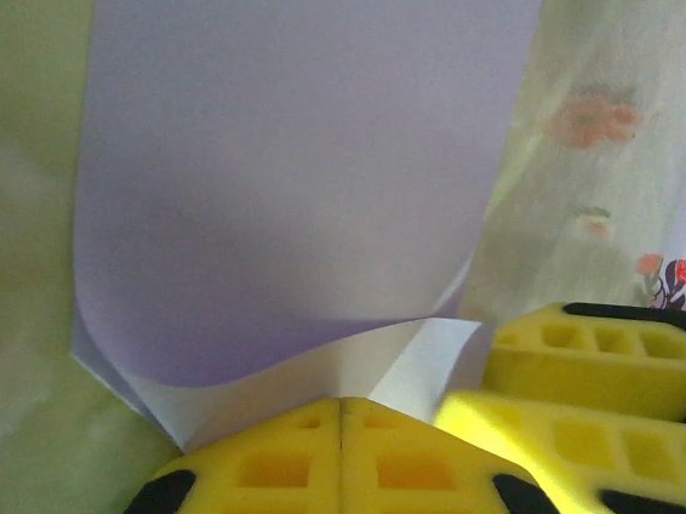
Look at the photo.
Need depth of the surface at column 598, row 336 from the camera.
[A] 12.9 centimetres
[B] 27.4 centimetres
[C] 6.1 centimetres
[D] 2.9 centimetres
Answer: A
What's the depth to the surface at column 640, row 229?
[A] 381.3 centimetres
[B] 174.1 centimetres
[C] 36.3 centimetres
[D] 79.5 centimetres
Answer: C
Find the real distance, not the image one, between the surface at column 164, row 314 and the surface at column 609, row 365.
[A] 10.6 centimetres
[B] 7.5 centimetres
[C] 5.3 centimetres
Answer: A
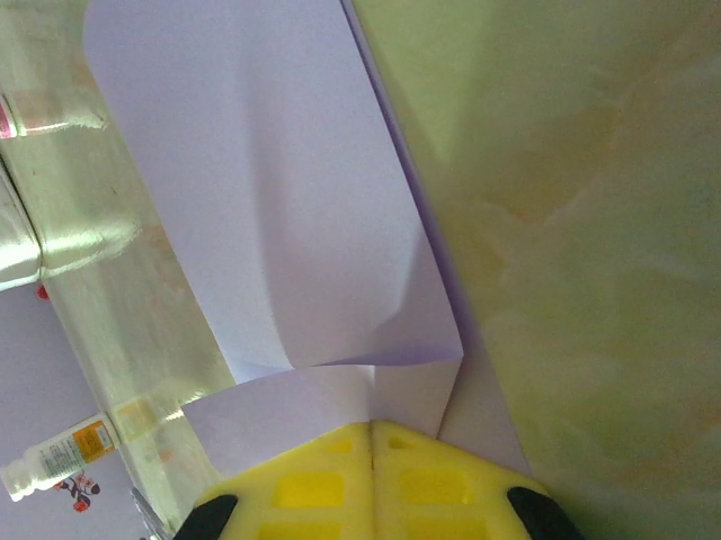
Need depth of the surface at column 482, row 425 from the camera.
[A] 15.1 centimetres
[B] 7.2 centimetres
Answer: B
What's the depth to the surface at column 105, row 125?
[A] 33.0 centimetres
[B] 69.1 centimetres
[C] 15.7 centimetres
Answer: C
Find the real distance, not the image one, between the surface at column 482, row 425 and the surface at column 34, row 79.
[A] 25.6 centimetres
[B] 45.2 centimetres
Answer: A
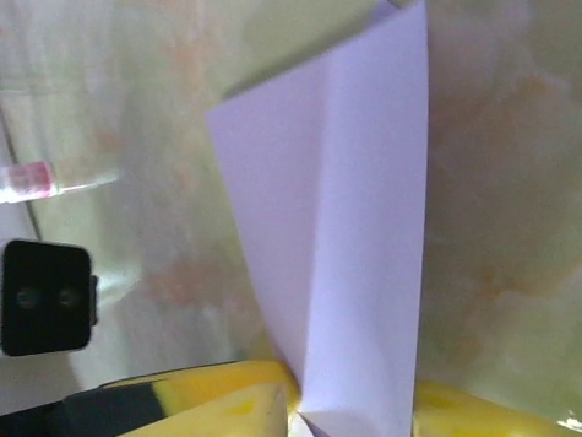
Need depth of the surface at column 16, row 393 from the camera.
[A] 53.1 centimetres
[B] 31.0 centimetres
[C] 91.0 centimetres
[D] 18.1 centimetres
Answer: D
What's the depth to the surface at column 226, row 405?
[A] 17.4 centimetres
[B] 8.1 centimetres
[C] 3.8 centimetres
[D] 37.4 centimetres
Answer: B
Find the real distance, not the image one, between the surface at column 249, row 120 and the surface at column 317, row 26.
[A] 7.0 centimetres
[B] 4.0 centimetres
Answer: B
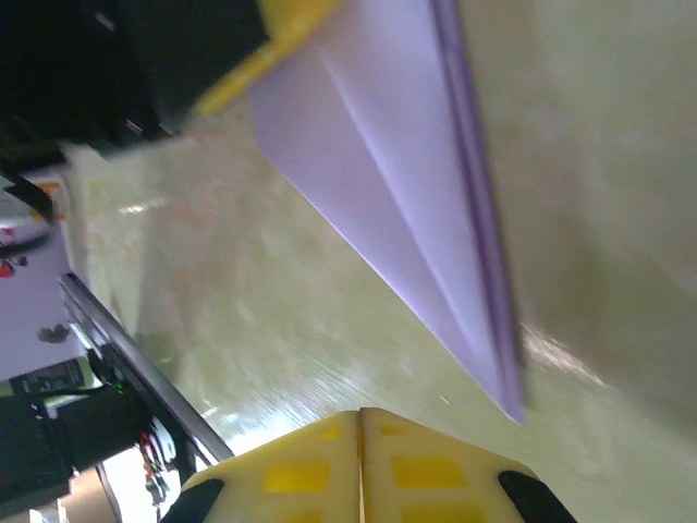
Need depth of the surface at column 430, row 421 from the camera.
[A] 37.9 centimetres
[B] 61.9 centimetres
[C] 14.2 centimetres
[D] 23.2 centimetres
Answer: C
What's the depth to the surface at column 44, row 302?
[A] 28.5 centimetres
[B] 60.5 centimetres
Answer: B
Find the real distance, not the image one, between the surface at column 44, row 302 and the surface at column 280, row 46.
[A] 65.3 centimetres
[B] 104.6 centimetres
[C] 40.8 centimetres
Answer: A
